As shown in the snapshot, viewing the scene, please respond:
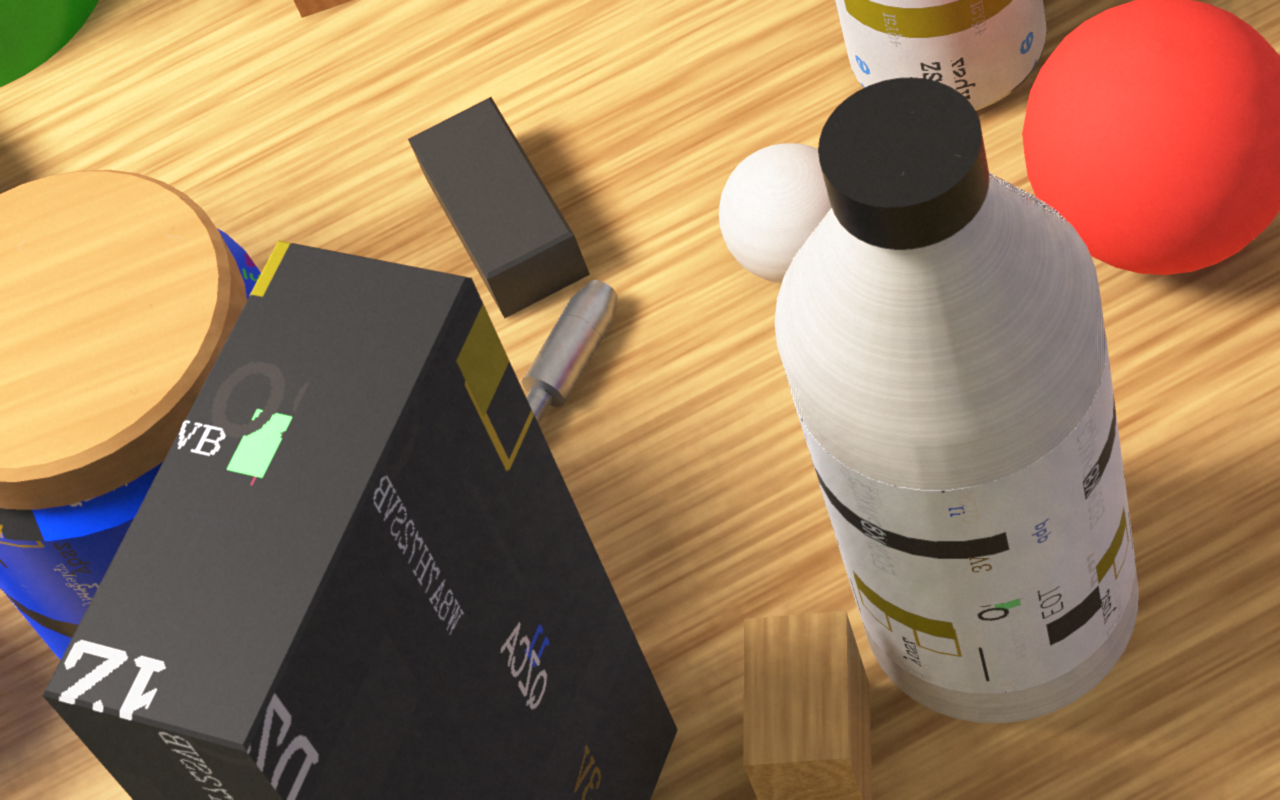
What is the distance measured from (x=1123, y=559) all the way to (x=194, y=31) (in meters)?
0.340

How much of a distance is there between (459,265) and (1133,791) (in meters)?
0.235

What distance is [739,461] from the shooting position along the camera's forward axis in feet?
2.198

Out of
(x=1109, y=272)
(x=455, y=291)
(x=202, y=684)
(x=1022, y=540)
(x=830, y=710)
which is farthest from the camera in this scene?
(x=1109, y=272)

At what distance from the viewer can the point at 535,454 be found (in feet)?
1.721

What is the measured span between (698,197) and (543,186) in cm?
4.2

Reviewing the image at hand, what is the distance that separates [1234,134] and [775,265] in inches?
4.67

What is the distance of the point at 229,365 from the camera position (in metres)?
0.483

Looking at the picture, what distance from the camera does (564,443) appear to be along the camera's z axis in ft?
2.245

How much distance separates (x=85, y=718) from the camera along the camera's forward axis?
17.96 inches

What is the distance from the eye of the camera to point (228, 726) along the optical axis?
17.40 inches

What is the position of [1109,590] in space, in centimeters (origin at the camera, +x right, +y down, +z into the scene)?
(10.3, 4.2, 59.2)

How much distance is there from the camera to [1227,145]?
2.044 ft

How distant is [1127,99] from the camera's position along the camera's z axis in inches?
24.60

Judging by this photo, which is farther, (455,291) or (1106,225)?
(1106,225)

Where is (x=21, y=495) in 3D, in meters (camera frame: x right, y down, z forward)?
(-0.126, 0.019, 0.551)

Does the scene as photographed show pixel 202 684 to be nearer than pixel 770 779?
Yes

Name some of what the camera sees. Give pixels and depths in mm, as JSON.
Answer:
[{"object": "bottle", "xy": [959, 413], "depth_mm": 515}, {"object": "plug", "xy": [569, 347], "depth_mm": 686}]
